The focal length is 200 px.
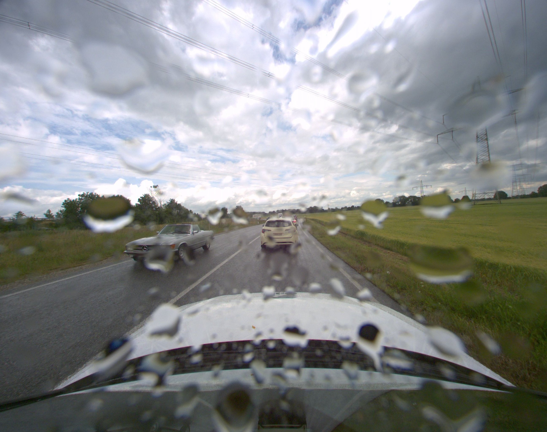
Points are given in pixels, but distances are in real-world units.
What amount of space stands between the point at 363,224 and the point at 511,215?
20957mm

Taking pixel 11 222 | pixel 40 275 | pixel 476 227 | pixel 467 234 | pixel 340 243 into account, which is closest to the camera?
pixel 40 275

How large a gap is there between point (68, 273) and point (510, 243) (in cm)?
1769

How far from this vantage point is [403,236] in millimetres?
13614

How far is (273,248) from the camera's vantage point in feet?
31.3

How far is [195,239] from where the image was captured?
325 inches

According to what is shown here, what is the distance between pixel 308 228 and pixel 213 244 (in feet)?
44.4

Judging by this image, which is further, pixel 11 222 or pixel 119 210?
pixel 119 210

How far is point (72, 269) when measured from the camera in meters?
6.46

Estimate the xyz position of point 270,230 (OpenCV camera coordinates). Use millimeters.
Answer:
(-289, 661, 8829)

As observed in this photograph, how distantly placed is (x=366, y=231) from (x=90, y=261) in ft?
54.7

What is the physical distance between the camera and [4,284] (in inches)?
205

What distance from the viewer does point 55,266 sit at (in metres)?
7.53

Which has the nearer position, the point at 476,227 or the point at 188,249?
the point at 188,249

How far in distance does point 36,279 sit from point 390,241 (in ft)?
48.0

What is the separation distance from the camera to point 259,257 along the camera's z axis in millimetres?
7567

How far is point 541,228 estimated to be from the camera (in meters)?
14.3

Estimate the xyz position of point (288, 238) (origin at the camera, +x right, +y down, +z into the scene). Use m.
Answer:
(0.46, 1.00, 8.80)

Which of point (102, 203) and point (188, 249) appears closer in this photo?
point (188, 249)

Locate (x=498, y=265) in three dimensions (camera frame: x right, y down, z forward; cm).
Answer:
(650, 148, 603)

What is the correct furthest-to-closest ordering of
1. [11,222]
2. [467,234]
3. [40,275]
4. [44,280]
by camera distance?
[11,222] → [467,234] → [40,275] → [44,280]

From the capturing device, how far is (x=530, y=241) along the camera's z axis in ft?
32.7

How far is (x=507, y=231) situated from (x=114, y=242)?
26494mm
